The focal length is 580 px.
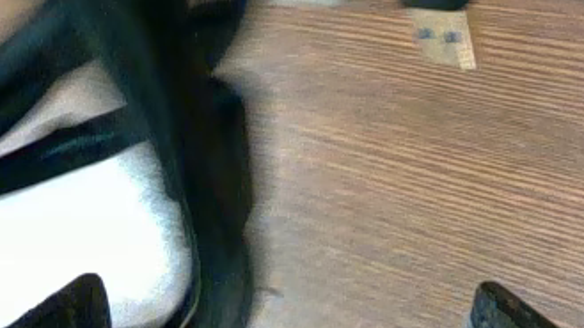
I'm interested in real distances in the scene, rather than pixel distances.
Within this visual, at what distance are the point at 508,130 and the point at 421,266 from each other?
0.208 feet

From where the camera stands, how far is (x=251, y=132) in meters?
0.258

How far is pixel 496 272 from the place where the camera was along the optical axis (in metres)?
0.217

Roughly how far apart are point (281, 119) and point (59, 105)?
0.467 ft

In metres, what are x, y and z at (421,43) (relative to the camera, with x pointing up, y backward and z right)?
(0.046, -0.214, 0.049)

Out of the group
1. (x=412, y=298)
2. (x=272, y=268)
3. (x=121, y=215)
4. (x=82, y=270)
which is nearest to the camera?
(x=412, y=298)

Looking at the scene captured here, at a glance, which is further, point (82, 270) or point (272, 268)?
point (82, 270)

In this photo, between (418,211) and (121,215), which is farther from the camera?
(121,215)

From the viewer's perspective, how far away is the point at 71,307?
3.24 inches

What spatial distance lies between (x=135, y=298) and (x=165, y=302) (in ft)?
0.068

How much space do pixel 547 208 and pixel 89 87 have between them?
22.8cm

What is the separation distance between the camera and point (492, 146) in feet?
0.687

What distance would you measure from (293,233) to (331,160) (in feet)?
0.124

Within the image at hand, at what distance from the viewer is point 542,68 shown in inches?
7.73

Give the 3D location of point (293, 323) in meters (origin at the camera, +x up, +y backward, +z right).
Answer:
(-0.070, -0.263, 0.001)

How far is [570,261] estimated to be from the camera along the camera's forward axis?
0.204 metres

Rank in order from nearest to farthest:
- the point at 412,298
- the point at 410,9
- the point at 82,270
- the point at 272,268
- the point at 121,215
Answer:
1. the point at 410,9
2. the point at 412,298
3. the point at 272,268
4. the point at 121,215
5. the point at 82,270

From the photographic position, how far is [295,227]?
0.835ft

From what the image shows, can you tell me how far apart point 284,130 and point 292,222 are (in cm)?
4.0

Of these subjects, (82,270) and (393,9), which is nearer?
(393,9)

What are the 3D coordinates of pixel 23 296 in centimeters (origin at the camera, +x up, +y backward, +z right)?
(-7.9, -35.3, -16.0)

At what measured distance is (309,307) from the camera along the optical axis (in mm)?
258

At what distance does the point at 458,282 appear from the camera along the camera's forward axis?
22.4 cm
